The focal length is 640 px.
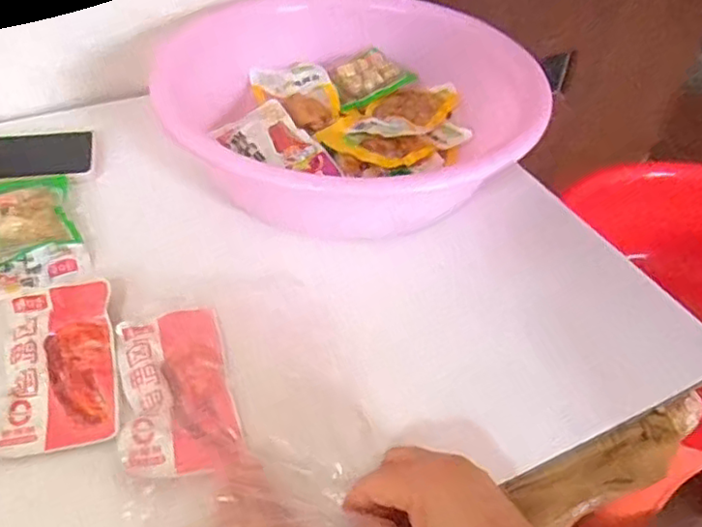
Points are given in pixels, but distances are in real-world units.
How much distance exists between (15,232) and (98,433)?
0.21 meters

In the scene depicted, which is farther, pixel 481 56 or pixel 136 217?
pixel 481 56

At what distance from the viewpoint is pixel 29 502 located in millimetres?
378

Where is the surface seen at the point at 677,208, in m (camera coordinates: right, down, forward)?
(0.404, -0.069, 0.807)

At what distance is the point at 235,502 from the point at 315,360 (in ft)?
0.45

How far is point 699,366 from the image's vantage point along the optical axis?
48.4 centimetres

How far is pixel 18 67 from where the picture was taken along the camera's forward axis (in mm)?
652

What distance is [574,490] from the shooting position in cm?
42.0

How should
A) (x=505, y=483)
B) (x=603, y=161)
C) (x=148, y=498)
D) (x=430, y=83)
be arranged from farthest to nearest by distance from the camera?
(x=603, y=161) > (x=430, y=83) > (x=505, y=483) > (x=148, y=498)

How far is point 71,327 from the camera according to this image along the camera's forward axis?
1.531 feet

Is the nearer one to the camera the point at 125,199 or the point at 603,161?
the point at 125,199

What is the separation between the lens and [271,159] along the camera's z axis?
57.4cm

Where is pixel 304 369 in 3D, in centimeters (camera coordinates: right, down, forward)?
(-3.4, 7.7, 46.3)

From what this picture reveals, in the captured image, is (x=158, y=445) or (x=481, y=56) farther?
(x=481, y=56)

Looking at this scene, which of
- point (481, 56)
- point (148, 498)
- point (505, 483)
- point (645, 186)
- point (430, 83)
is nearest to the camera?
point (148, 498)

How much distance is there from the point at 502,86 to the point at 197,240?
0.32 meters

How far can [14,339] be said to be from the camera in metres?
0.46

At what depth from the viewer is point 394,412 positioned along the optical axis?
1.461 feet

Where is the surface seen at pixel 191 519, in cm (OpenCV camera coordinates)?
(-9.1, 14.6, 36.3)

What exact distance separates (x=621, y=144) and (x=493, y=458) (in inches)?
47.20

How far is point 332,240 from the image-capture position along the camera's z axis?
531mm

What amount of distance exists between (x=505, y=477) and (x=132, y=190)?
1.298 feet

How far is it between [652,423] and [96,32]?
642 millimetres
